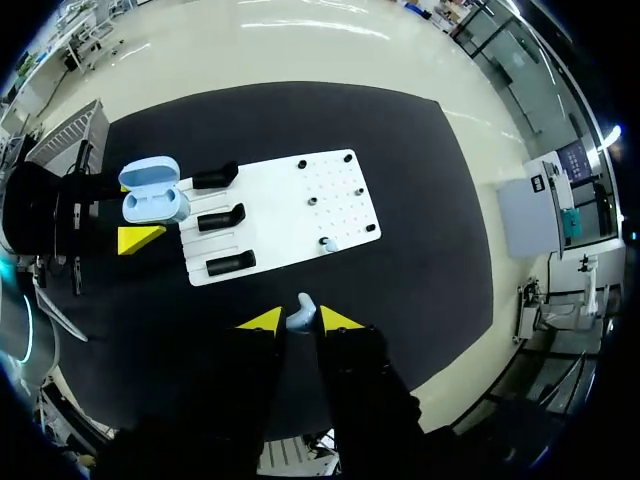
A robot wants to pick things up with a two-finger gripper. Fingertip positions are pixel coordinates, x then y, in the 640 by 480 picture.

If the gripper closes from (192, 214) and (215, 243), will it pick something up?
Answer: Yes

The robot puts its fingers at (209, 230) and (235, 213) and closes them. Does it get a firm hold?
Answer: No

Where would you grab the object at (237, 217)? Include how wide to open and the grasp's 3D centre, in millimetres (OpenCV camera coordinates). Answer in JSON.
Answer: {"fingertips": [[221, 207], [225, 236]], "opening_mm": 41, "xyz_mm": [-114, -16, 268]}

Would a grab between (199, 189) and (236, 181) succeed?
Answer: No

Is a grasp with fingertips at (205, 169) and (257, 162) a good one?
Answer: No

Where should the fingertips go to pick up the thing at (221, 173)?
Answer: [[215, 168], [219, 196]]

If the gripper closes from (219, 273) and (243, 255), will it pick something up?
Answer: No

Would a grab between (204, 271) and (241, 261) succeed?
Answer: No

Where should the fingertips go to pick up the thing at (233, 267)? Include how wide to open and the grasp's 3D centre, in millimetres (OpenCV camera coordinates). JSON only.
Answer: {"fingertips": [[229, 248], [236, 279]], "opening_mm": 42, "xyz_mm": [-100, 40, 268]}

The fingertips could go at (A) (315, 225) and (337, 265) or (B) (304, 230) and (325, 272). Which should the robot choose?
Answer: A

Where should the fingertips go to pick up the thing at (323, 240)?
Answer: [[314, 237], [338, 255]]

